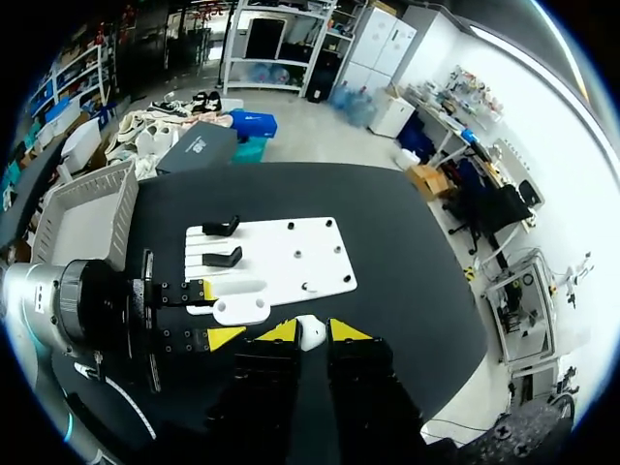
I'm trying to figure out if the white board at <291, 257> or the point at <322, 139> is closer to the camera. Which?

It looks like the white board at <291, 257> is nearer.

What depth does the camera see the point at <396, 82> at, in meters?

Roughly 2.342 m from the viewpoint.

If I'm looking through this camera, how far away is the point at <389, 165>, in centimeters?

Close to 218.2 cm.

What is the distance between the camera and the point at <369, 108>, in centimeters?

Maybe 219.3 cm.

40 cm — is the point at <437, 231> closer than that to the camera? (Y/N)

N.

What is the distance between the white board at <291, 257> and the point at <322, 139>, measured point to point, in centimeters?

About 206.7 cm.

